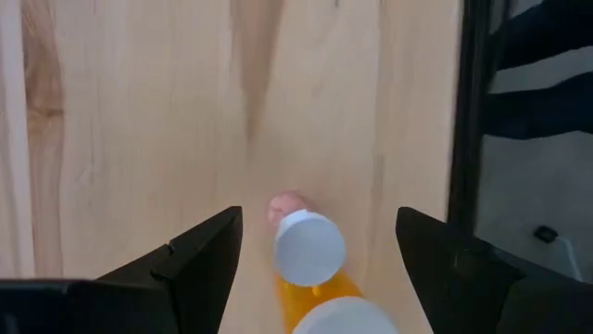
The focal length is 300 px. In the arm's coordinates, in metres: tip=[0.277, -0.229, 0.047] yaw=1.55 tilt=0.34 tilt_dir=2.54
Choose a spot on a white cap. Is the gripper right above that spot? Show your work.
White cap: at (309, 250)
Where the gripper would land: (294, 195)
Offset right in the picture ≈ -0.009 m, ignoring height (the point only appears right of the landing spot because of the viewpoint)
Offset up in the picture ≈ -0.006 m
Picture right, in the arm's axes = (cos(yaw), sin(yaw)) = (cos(1.55), sin(1.55)) = (0.021, 1.000)
Picture up, in the arm's axes = (-sin(yaw), cos(yaw)) = (-1.000, 0.021)
Move = offset right · picture right + offset up · picture up = -0.009 · (0.021, 1.000) + (-0.006) · (-1.000, 0.021) = (0.006, -0.009) m
New position = tip + move = (0.277, -0.229) + (0.006, -0.009) = (0.283, -0.238) m
Distance to move = √(0.006² + (-0.009)²) = 0.011 m
Lined up (within 0.02 m)? 0.011 < 0.02, so yes
